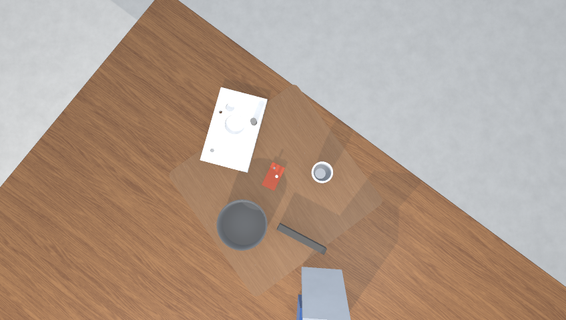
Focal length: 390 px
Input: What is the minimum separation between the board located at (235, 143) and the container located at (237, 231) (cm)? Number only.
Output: 7.3
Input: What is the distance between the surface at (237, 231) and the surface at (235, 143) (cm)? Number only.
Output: 23.0
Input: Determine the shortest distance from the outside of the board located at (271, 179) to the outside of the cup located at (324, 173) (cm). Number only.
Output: 7.1
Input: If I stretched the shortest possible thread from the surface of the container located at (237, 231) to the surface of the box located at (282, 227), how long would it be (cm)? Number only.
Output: 2.4
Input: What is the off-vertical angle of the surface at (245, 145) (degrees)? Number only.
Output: 90
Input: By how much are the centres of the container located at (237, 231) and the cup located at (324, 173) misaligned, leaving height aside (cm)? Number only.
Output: 23.9
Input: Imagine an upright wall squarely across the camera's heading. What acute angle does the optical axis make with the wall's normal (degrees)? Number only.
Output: 85
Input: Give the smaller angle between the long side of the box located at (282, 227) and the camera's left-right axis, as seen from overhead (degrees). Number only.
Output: 28
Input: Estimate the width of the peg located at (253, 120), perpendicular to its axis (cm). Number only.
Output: 1.6
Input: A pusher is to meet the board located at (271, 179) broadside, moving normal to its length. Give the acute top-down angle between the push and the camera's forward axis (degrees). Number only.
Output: 64
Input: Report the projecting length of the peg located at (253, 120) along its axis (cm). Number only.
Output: 2.4
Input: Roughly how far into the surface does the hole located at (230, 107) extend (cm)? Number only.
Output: 0.6
